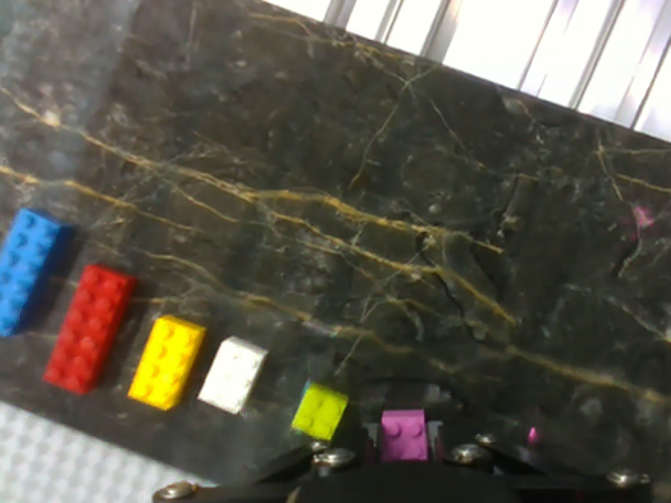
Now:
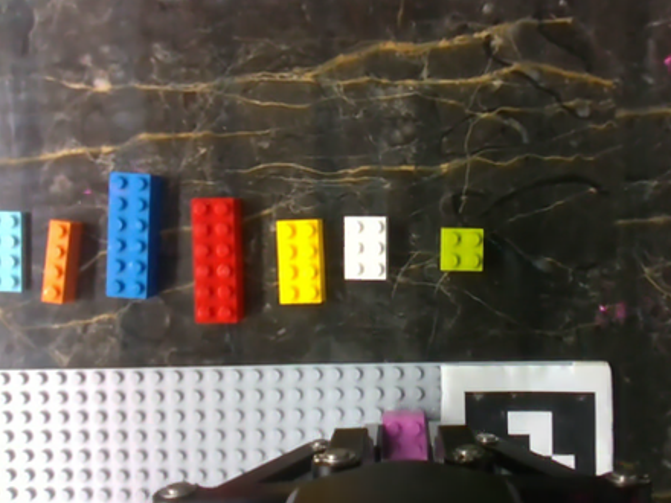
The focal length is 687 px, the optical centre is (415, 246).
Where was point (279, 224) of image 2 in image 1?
[160, 321]
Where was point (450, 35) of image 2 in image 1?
[391, 217]
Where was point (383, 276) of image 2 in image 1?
[237, 408]
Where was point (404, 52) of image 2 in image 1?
[344, 213]
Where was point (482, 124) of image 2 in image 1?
[387, 306]
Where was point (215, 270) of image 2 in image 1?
[81, 339]
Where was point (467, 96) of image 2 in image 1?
[384, 276]
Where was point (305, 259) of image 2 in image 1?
[170, 365]
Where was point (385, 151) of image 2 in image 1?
[289, 292]
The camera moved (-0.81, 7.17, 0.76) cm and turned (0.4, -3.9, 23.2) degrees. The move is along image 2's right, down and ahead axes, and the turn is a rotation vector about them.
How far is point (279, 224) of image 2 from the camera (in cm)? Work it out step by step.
In image 1: (160, 321)
Lens distortion: small
Corrected for the turn = (160, 321) rotated by (-0.4, 3.9, -23.2) degrees = (260, 408)
Parallax in y = 408 - 224 = 184 px
Pixels from centre = 408 - 246 = 162 px
Depth = (focal length * move down - pixels from centre * move ahead) / parallax = (687 * 7.17 - 162 * 0.76) / 184 = (4925.79 - 123.12) / 184 = 4802.67 / 184 = 26.1 cm
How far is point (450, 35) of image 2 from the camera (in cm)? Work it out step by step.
In image 1: (391, 217)
Lens distortion: small
Corrected for the turn = (391, 217) rotated by (-0.4, 3.9, -23.2) degrees = (428, 224)
Parallax in y = 224 - 35 = 189 px
Pixels from centre = 224 - 246 = -22 px
Depth = (focal length * move down - pixels from centre * move ahead) / parallax = (687 * 7.17 - (-22) * 0.76) / 189 = (4925.79 - (-16.72)) / 189 = 4942.51 / 189 = 26.2 cm
